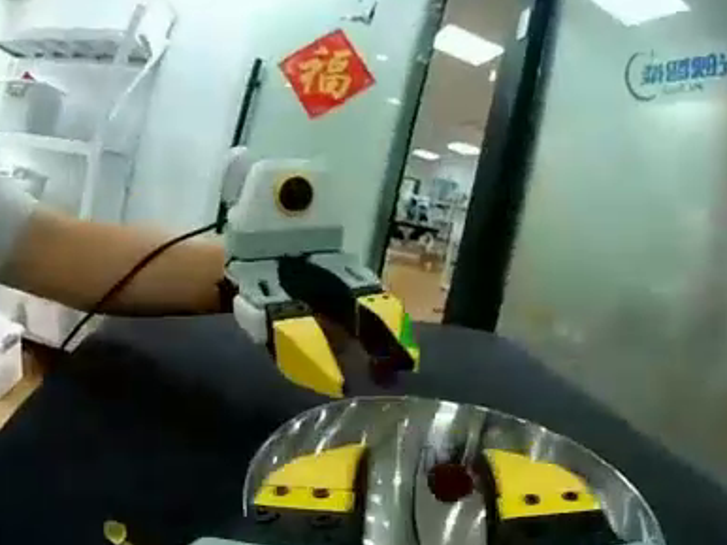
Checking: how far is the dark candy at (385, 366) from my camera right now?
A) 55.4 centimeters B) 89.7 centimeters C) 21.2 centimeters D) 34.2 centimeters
C

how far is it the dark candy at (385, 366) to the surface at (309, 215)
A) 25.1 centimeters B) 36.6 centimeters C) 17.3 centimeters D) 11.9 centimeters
D

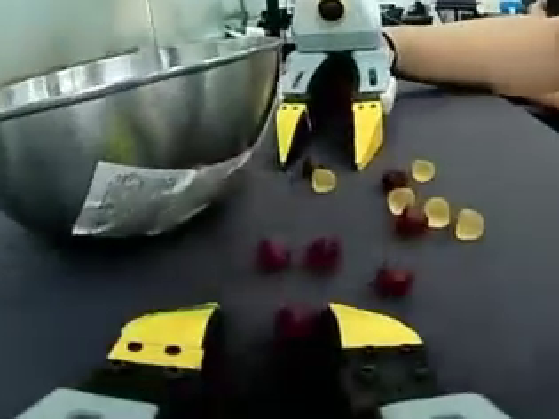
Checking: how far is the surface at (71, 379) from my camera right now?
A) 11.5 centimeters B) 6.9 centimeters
A

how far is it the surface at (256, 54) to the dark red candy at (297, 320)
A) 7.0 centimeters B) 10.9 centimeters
B

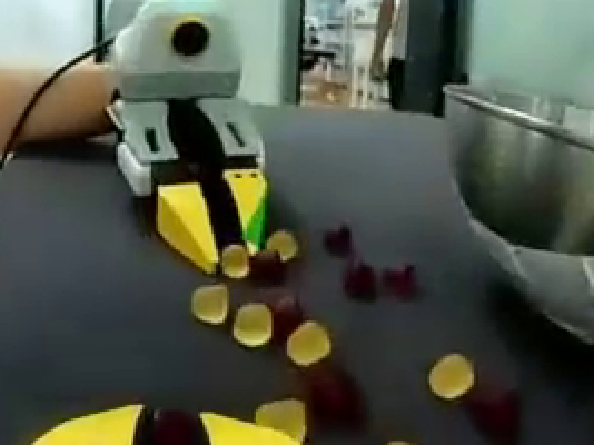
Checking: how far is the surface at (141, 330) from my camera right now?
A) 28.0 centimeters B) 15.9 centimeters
B

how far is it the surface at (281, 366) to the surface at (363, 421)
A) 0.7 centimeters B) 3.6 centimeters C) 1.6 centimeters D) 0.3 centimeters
B

